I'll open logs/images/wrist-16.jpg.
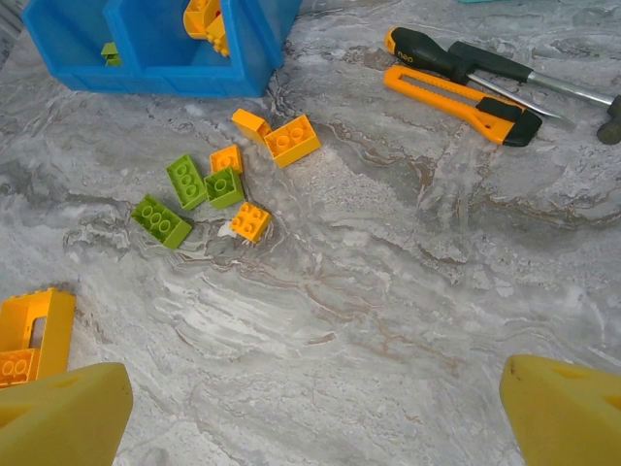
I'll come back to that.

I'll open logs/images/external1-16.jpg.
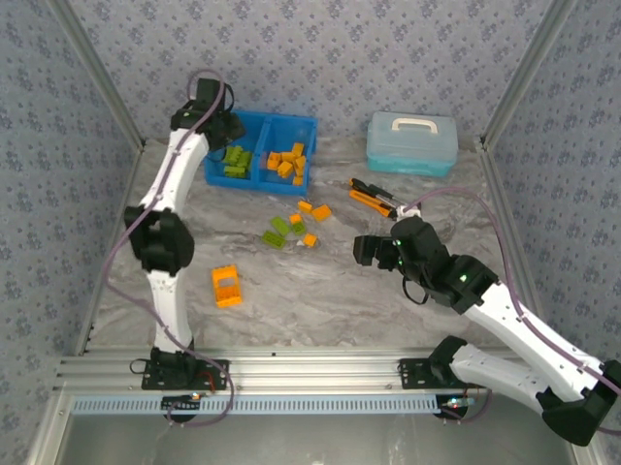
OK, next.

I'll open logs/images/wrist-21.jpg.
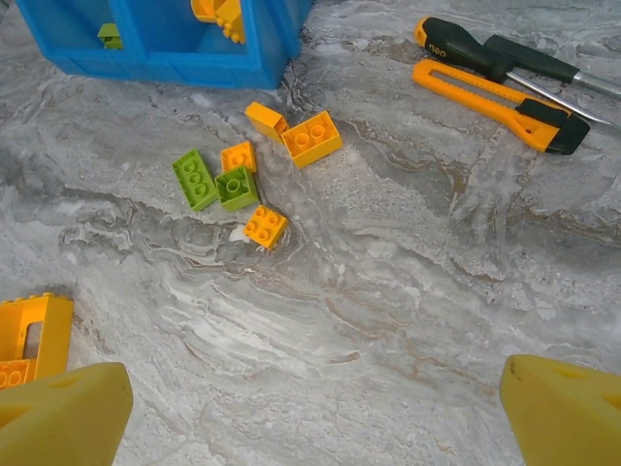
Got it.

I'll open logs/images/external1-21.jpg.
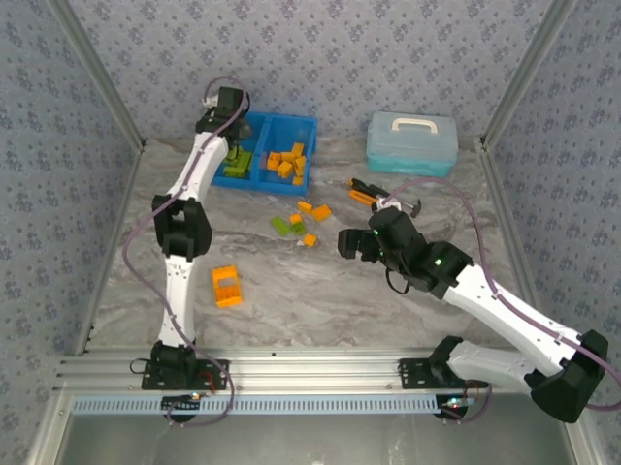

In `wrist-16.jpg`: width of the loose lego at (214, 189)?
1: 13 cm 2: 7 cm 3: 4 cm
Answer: 3: 4 cm
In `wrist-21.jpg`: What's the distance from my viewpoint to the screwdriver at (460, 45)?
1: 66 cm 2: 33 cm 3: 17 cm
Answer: 2: 33 cm
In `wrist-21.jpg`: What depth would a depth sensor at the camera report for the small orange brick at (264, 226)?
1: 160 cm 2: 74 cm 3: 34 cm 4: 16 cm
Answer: 3: 34 cm
